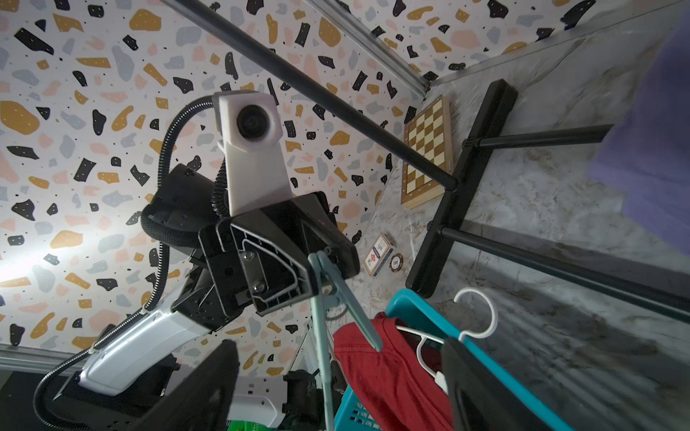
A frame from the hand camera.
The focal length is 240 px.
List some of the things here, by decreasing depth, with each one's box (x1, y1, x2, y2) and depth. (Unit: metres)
wooden chessboard: [401, 96, 453, 209], 0.564 m
black metal clothes rack: [162, 0, 690, 323], 0.424 m
teal plastic basket: [335, 289, 574, 431], 0.369 m
red cloth: [334, 313, 453, 431], 0.300 m

